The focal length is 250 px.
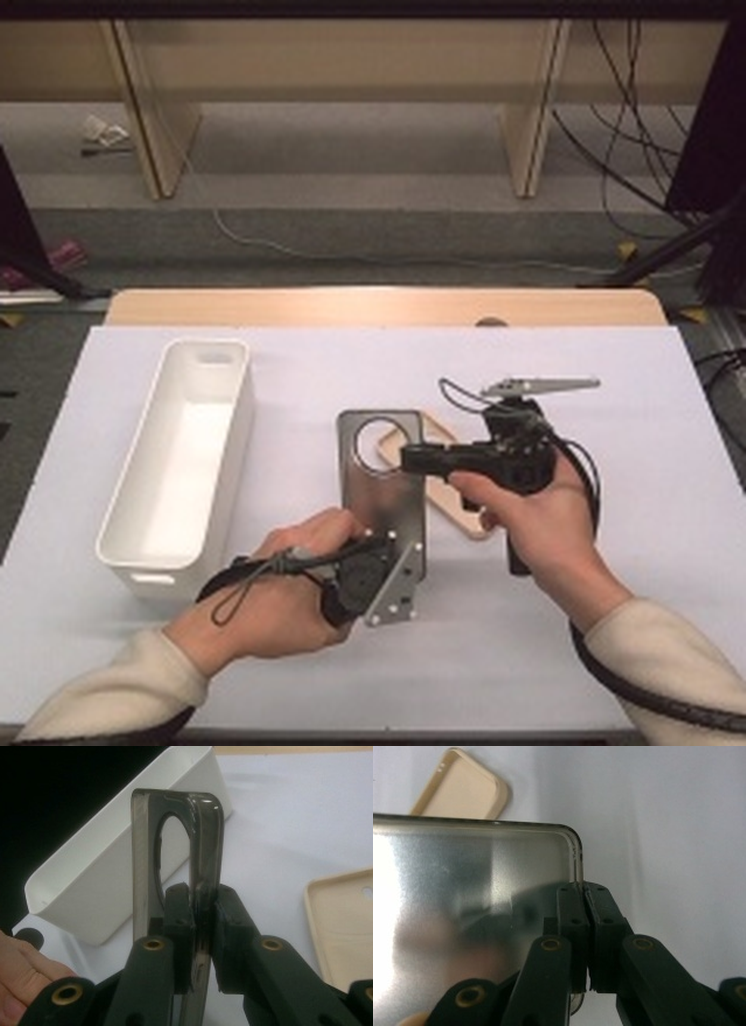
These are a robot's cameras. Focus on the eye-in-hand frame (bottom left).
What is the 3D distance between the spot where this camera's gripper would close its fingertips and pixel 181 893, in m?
0.01

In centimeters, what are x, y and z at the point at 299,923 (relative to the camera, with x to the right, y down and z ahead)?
(9.5, 3.2, 21.9)

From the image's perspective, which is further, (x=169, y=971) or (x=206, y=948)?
(x=206, y=948)

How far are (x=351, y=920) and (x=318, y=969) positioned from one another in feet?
0.15

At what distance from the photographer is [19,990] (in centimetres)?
13.5

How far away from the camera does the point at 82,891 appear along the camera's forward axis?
266 mm

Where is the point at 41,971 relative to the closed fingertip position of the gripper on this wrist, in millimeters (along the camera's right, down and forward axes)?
(-92, 46, 38)

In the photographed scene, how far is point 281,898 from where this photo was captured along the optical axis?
0.792ft

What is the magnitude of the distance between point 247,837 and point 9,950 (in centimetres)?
26.3

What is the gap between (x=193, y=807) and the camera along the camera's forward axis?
0.09 meters

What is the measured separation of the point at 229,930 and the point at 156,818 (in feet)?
0.20

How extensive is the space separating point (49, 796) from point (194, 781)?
489 millimetres

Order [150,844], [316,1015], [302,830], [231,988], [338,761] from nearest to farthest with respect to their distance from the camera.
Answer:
[316,1015] < [231,988] < [150,844] < [302,830] < [338,761]

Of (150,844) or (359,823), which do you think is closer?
(150,844)

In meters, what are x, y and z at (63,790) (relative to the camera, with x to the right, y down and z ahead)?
(-0.316, -0.244, 0.633)

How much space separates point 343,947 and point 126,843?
219 mm

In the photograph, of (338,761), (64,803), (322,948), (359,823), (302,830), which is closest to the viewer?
(322,948)

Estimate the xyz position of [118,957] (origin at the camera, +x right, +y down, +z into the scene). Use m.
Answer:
(-0.080, 0.084, 0.291)

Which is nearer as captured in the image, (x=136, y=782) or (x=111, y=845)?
(x=111, y=845)

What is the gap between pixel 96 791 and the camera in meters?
0.69

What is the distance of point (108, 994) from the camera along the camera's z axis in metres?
0.06

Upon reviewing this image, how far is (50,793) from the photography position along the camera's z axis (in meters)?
0.61

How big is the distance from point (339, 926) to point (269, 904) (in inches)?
2.34

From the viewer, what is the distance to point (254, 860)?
0.931 ft

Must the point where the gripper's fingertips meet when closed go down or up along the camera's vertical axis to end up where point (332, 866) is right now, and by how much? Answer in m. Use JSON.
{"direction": "up", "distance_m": 0.024}

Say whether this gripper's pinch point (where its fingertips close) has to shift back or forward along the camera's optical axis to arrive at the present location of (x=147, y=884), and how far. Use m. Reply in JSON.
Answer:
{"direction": "forward", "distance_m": 0.028}

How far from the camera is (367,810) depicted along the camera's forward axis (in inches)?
10.03
